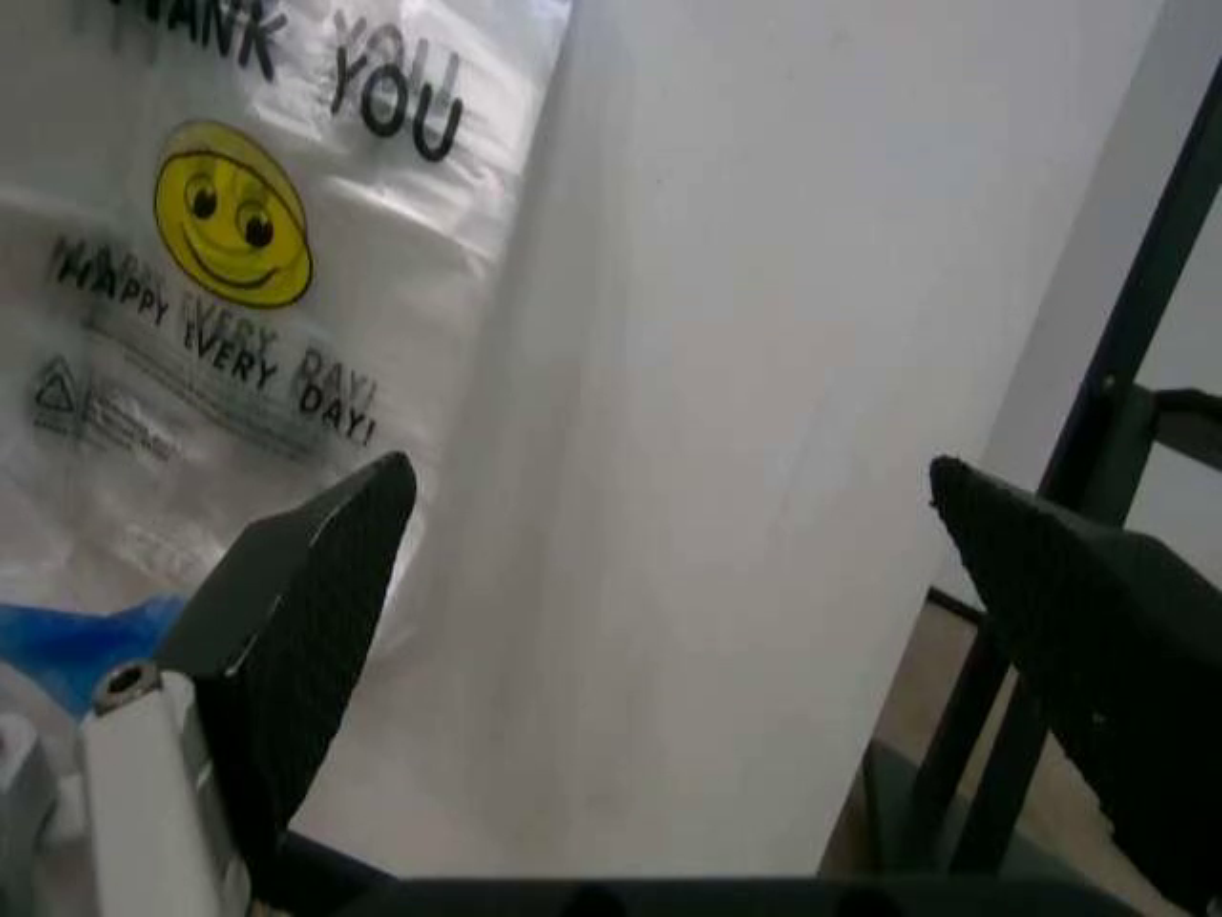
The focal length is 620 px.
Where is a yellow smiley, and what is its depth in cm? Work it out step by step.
Position in the image: (231, 214)
Opposite edges: (182, 268), (281, 170)
Span in the image = √((281 - 182)² + (268 - 170)²) = 139 px
Physical span ≈ 7.8 cm
Depth = focal length × physical span / span in the image = 620 × 7.8 / 139 = 34.8 cm
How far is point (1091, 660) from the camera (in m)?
0.08
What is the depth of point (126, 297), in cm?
38.3
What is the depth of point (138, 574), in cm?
40.2
